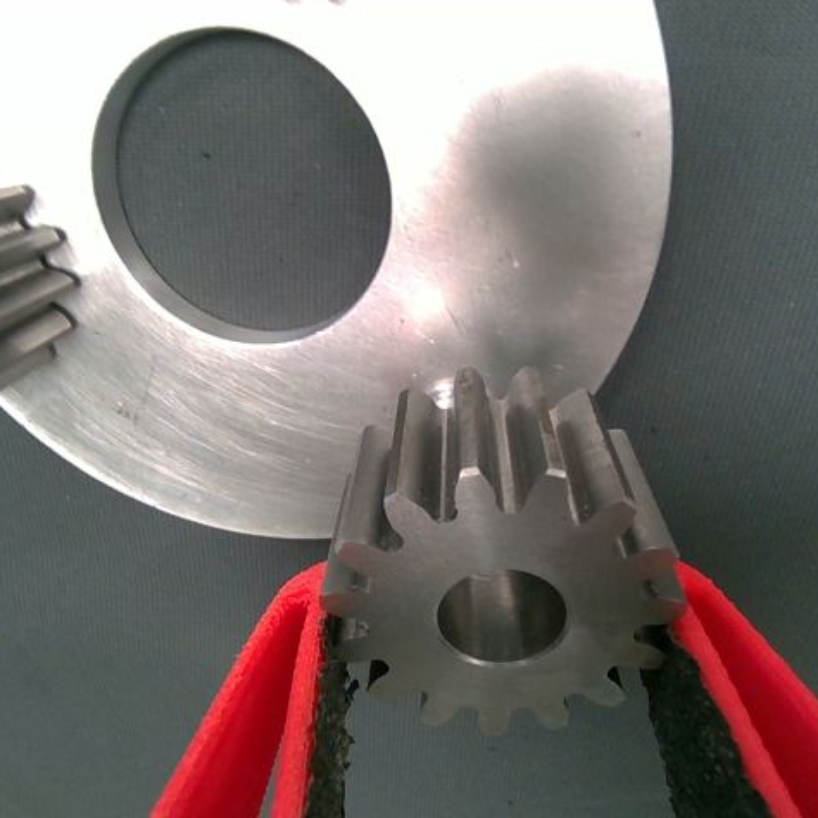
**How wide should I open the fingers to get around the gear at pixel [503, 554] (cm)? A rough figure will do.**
It measures about 4 cm.

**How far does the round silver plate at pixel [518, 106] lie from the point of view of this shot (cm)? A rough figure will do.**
Maybe 10 cm.

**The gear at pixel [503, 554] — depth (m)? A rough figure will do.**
The depth is 0.07 m.

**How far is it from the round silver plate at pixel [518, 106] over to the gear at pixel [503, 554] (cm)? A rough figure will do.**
Around 7 cm.

